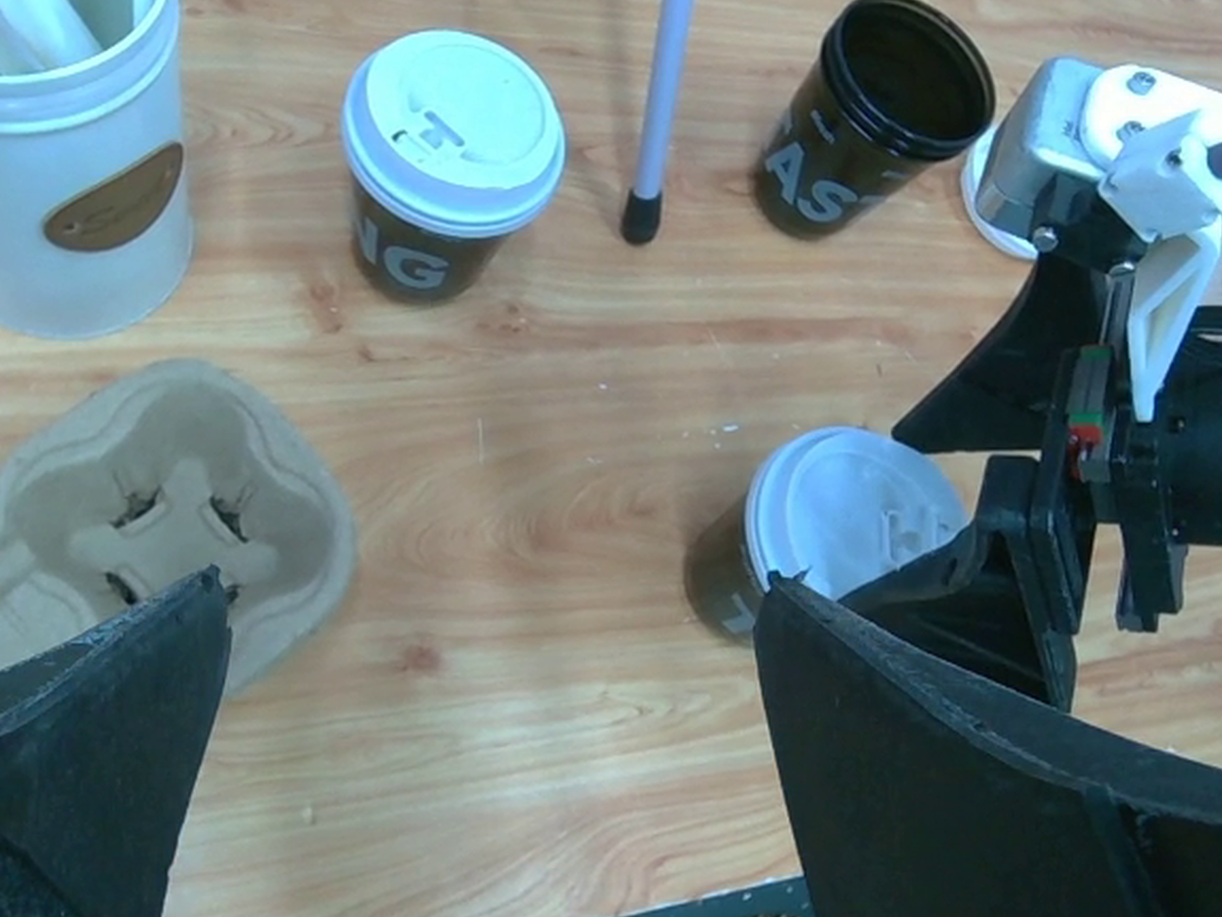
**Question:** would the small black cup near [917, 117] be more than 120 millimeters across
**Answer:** no

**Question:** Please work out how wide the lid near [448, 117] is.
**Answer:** 88 millimeters

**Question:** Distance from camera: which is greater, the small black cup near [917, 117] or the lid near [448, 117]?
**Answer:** the small black cup

